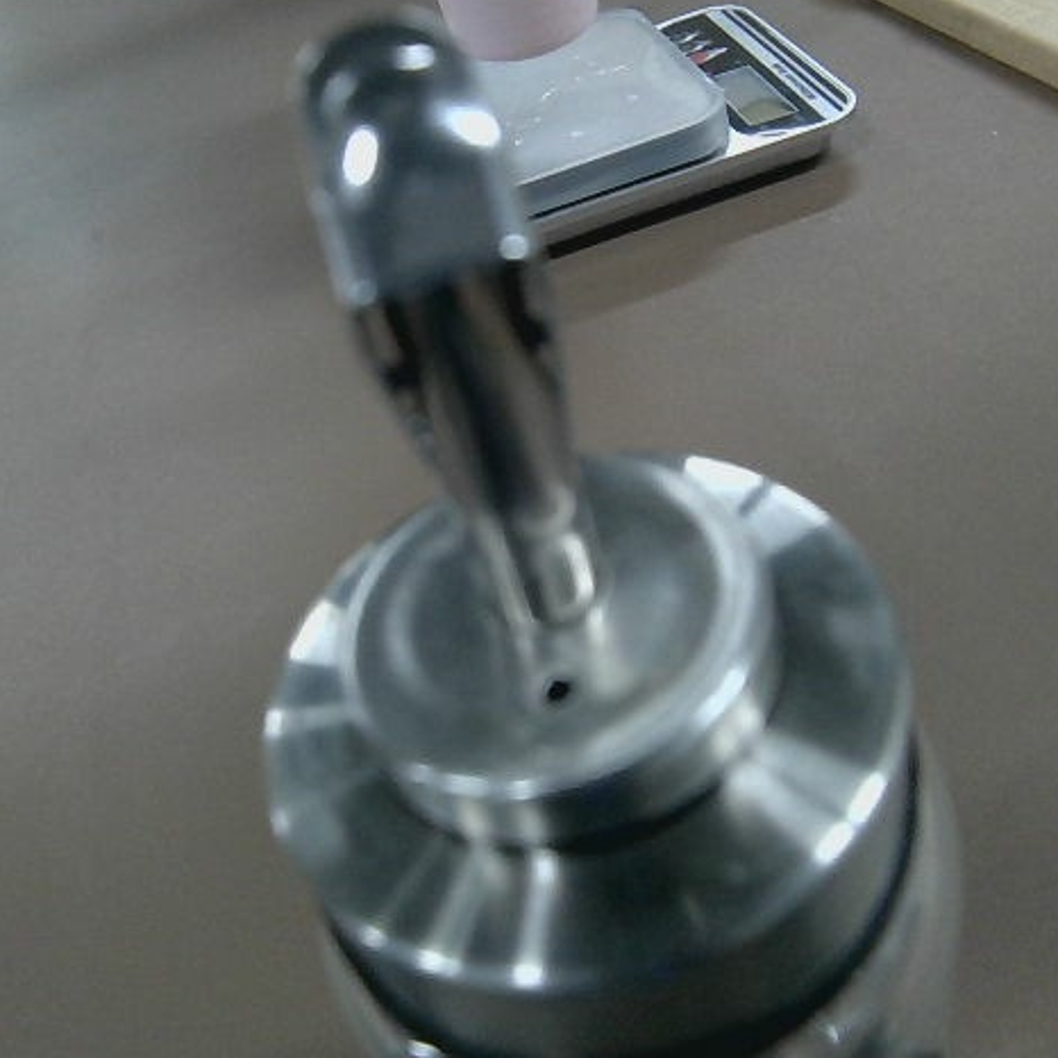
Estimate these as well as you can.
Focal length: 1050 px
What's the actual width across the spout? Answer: Approx. 1.8 cm.
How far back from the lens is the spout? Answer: Approx. 9.8 cm.
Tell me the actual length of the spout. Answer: Approx. 7.1 cm.
